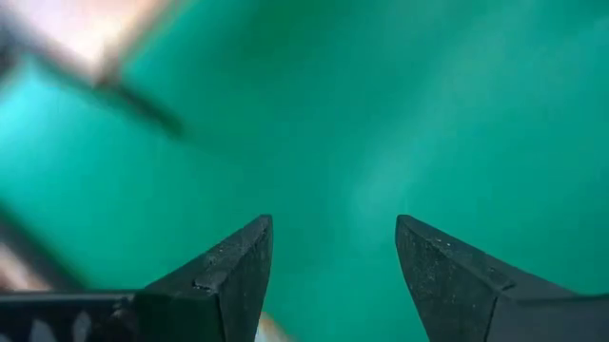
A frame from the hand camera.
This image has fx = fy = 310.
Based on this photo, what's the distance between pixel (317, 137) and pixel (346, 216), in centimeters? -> 9.2 cm
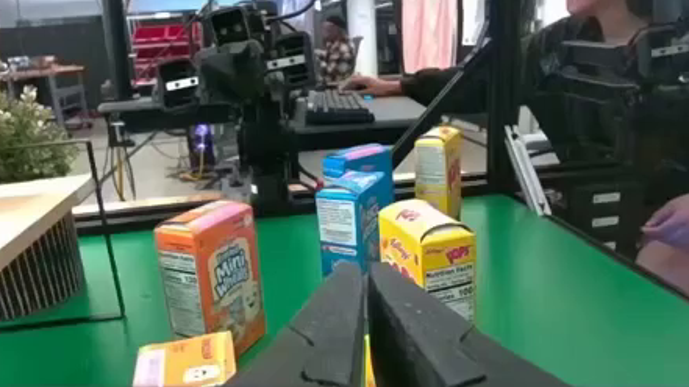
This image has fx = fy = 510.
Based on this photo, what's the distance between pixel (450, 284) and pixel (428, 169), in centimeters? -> 31.0 cm
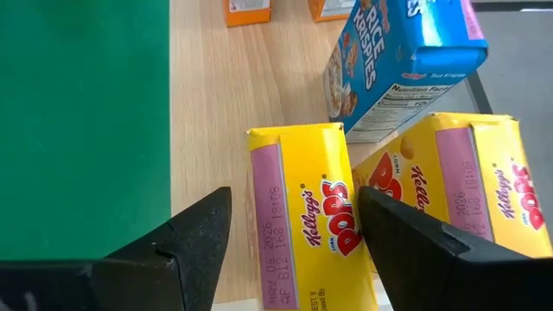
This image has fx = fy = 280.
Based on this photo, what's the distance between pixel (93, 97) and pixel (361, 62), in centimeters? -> 36.9 cm
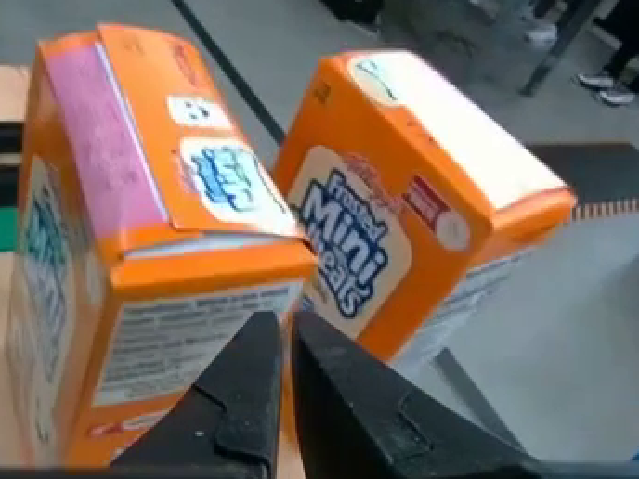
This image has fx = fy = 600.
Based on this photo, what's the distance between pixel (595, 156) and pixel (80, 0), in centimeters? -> 255.5 cm
